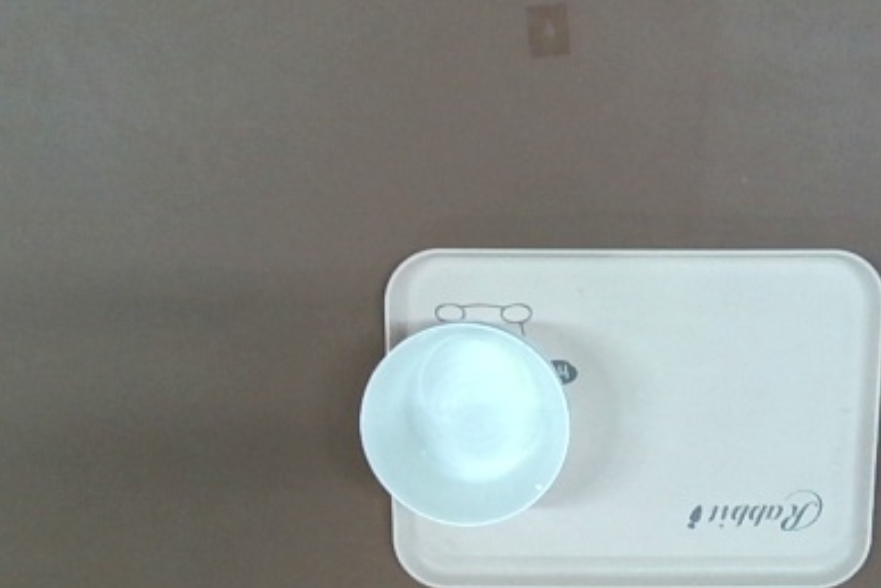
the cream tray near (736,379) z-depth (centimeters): 55.4
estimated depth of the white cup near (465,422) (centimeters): 54.5
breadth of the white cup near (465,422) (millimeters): 118
